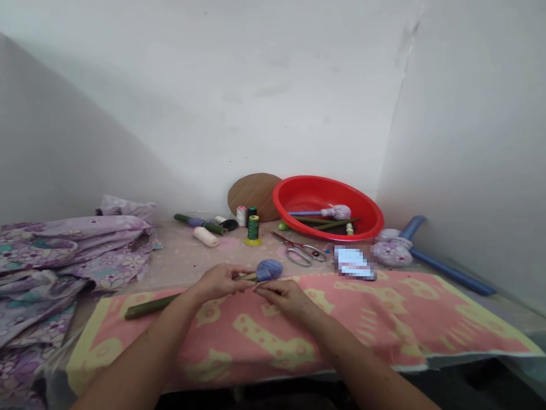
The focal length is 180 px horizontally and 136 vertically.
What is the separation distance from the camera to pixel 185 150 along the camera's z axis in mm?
670

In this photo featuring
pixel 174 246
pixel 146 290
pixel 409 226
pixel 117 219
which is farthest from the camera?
pixel 409 226

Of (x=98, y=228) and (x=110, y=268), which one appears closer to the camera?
(x=110, y=268)

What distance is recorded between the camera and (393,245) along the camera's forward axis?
53.3 cm

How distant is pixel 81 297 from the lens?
0.309 meters

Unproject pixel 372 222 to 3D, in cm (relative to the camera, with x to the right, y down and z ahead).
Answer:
(34.5, 8.2, 70.6)

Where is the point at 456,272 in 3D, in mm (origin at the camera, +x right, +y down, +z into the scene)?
(439, 217, 517)

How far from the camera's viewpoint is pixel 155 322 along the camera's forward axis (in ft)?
0.726

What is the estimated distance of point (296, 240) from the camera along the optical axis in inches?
25.98

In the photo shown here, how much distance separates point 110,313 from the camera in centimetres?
27.8

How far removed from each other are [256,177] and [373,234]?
0.473 metres

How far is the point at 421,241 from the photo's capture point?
2.133ft

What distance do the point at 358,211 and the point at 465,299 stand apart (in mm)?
386

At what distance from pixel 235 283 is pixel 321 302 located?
0.191m

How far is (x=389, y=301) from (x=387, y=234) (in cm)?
29.3

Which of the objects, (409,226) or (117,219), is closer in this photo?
(117,219)

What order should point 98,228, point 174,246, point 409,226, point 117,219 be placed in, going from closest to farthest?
point 98,228 < point 117,219 < point 174,246 < point 409,226

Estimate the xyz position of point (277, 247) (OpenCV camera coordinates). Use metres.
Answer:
(0.009, 0.180, 0.585)

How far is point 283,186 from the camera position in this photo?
67.4 centimetres

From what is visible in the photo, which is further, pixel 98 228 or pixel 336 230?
pixel 336 230

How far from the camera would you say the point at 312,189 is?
0.712 metres

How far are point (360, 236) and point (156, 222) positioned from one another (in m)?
0.770

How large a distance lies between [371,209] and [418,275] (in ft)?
0.974
